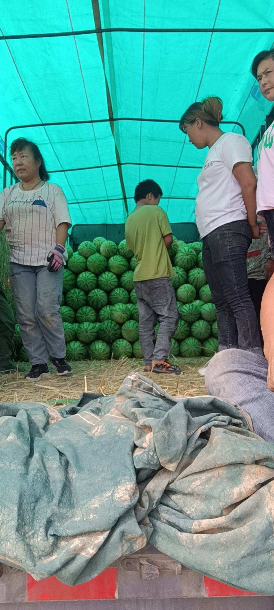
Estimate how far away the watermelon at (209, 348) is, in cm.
552.3
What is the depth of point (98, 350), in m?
5.54
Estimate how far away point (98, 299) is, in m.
5.75
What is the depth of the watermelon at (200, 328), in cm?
553.9
